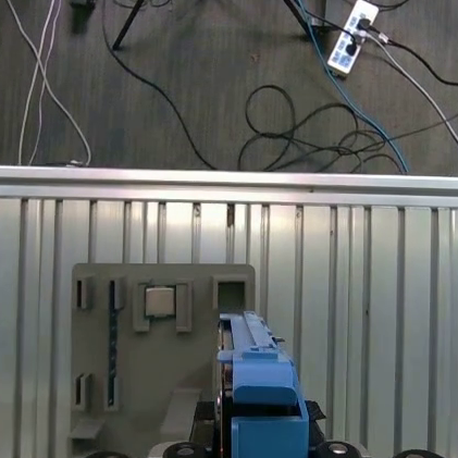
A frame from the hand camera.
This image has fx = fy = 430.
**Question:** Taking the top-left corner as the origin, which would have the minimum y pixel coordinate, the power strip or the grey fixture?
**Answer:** The power strip

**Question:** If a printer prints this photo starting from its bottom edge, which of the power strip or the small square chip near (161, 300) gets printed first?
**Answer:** The small square chip

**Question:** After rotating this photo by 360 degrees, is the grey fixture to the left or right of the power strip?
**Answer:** Left

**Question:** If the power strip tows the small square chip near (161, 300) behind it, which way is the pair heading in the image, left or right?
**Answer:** Right

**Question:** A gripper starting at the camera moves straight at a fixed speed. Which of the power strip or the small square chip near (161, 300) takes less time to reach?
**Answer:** The small square chip

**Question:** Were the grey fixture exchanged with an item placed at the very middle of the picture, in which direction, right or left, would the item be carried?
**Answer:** Left

